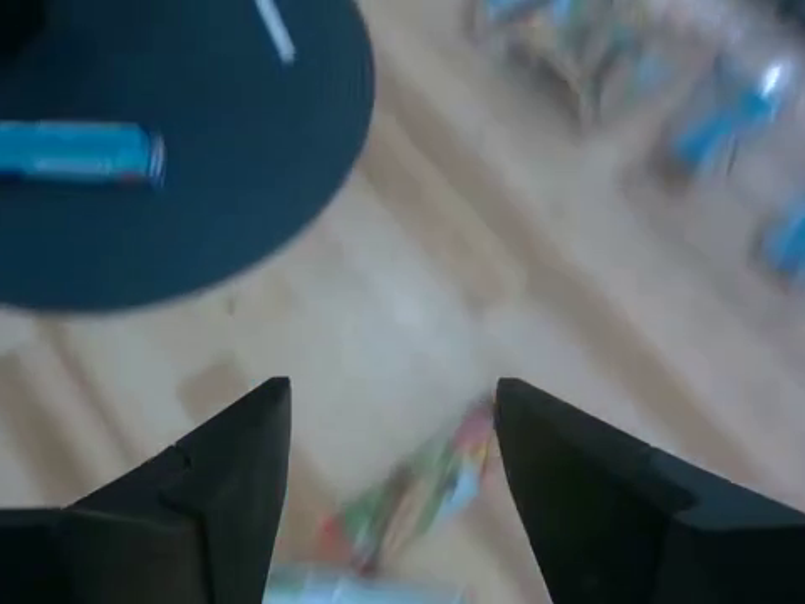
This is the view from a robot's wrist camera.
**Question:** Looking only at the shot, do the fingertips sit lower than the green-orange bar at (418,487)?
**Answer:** no

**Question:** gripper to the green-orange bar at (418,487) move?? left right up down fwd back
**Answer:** right 29 mm / down 143 mm / forward 149 mm

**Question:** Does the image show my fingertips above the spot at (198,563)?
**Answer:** yes

